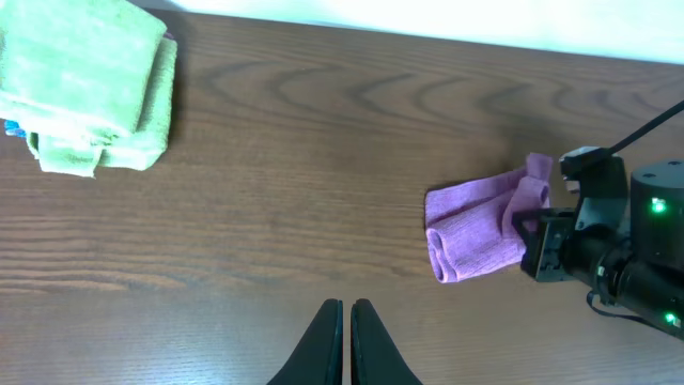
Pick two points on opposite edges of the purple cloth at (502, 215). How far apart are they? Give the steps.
True size ≈ 16.1 cm
Edges: (428, 244), (548, 199)
Size in pixels = √((548 - 428)² + (244 - 199)²) = 128 px
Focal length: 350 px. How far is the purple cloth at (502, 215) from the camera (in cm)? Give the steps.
Distance from the camera = focal length · true size / size in pixels = 350 · 16.1 / 128 = 44.0 cm
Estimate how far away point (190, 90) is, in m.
0.43
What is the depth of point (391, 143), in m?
0.48
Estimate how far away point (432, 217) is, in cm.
46.4
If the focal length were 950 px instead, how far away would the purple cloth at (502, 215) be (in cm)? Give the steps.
Distance from the camera = focal length · true size / size in pixels = 950 · 16.1 / 128 = 119.5 cm
